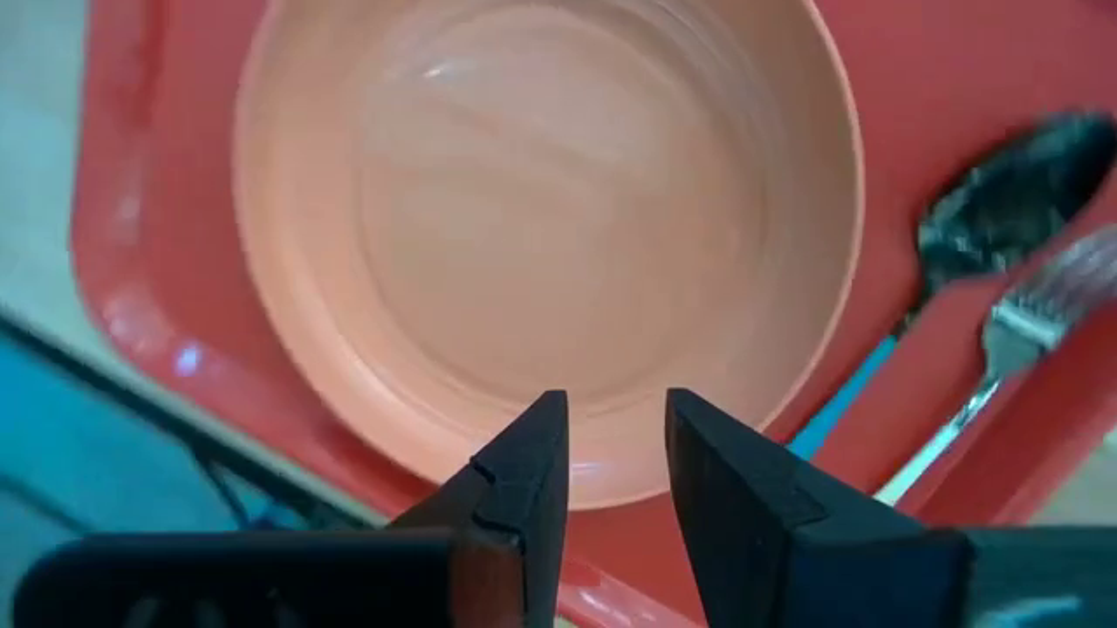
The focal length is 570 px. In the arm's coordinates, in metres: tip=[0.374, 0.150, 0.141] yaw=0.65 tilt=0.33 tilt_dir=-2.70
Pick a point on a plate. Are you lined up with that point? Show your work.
Plate: pixel (543, 227)
Where the gripper would land: (699, 268)
Gap right in the image ≈ -0.067 m
Gap up in the image ≈ 0.014 m
Image right, in the arm's axes = (cos(yaw), sin(yaw)) = (cos(0.65), sin(0.65)) = (0.796, 0.605)
Image up, in the arm's axes = (-sin(yaw), cos(yaw)) = (-0.605, 0.796)
Move = gap right · image right + gap up · image up = -0.067 · (0.796, 0.605) + 0.014 · (-0.605, 0.796) = (-0.062, -0.029) m
Target = tip + move = (0.374, 0.150) + (-0.062, -0.029) = (0.312, 0.121) m
Distance to move = √((-0.062)² + (-0.029)²) = 0.068 m
Lined up (within 0.02 m)? 0.068 ≥ 0.02, so no
